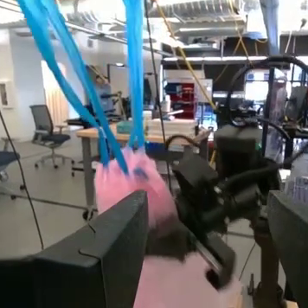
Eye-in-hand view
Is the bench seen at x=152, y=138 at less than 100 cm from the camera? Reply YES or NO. NO
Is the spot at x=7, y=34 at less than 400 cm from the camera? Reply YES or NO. NO
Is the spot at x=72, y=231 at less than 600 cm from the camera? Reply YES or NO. YES
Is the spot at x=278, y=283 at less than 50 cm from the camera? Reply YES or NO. NO
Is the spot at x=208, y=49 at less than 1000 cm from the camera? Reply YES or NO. YES
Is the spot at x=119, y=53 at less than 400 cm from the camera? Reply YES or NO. NO
